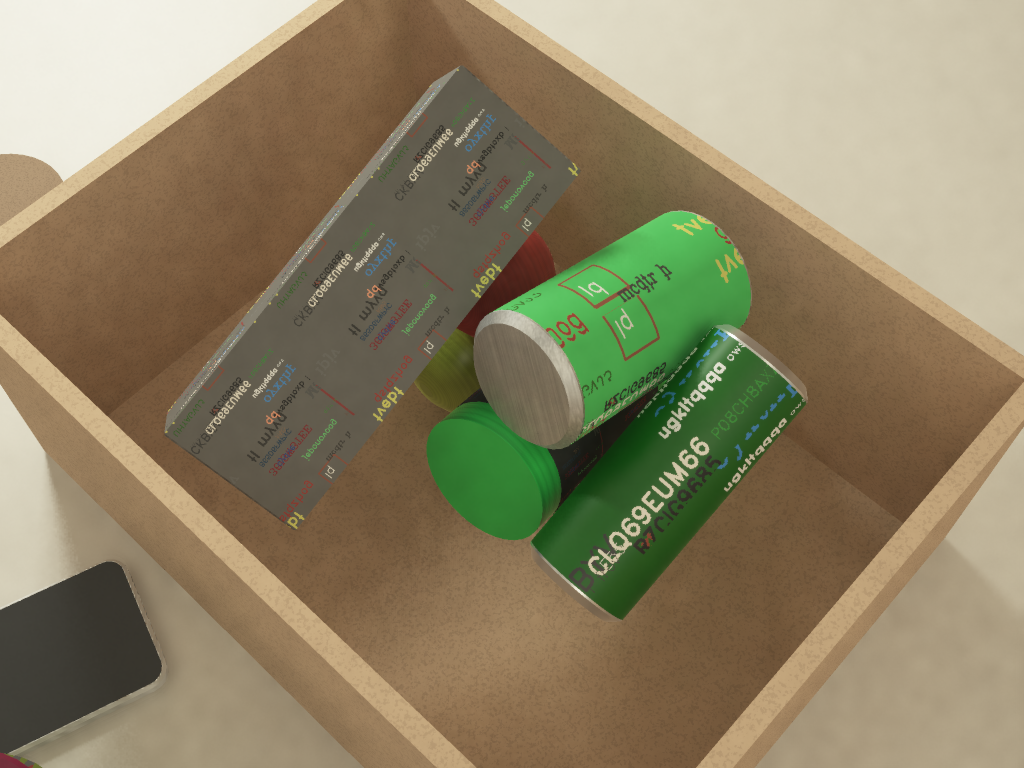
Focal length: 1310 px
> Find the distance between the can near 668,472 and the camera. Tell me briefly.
It's roughly 555 mm from the lens.
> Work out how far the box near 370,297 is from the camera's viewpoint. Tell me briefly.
Approximately 569 mm.
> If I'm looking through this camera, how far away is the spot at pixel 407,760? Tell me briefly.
The spot at pixel 407,760 sits about 523 mm away.
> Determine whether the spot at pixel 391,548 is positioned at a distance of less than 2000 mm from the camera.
Yep
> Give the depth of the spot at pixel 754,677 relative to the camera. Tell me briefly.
About 670 mm from the camera.
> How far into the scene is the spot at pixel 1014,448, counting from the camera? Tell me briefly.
Maybe 740 mm.
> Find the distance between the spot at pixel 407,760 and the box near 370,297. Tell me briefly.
Around 194 mm, point to point.
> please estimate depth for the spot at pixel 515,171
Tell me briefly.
That's 578 mm.
